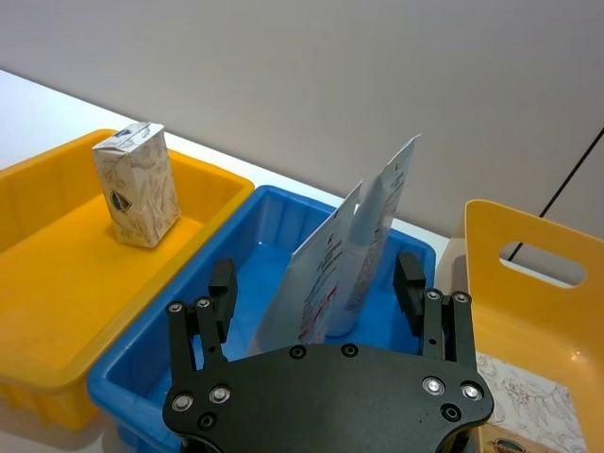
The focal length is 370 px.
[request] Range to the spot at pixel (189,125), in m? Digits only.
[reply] 0.554
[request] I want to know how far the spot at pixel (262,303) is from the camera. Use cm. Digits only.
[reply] 33.5
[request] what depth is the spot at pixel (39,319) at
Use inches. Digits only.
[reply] 10.9
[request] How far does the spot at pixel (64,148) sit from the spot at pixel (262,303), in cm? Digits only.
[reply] 23.6
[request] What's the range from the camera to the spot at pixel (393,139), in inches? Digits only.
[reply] 18.1
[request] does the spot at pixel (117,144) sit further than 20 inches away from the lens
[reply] No
